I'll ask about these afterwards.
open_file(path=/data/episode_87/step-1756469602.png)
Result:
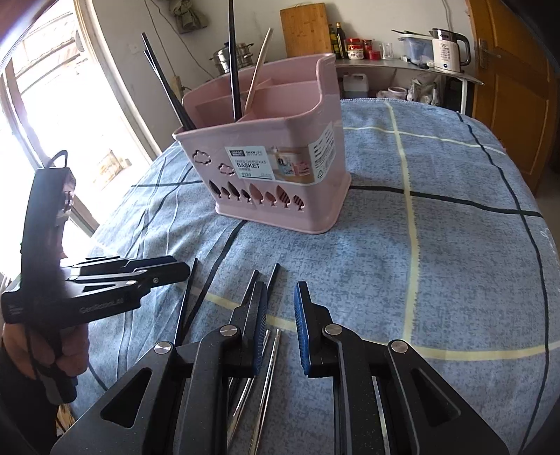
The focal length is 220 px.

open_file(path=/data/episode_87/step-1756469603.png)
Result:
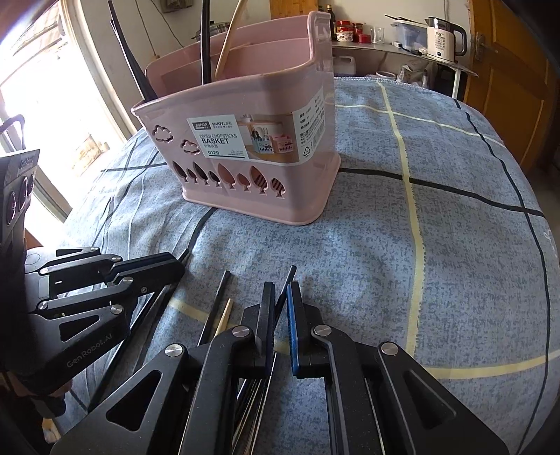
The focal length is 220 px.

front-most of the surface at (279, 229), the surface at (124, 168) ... surface at (279, 229)
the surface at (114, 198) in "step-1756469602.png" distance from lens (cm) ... 227.0
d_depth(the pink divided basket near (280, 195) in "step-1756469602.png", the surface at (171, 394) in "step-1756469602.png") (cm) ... 13.5
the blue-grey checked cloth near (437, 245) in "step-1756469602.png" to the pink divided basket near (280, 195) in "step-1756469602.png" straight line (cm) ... 14.4
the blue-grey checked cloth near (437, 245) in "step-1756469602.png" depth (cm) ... 14.6
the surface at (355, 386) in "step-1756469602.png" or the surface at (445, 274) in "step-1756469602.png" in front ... surface at (355, 386) in "step-1756469602.png"
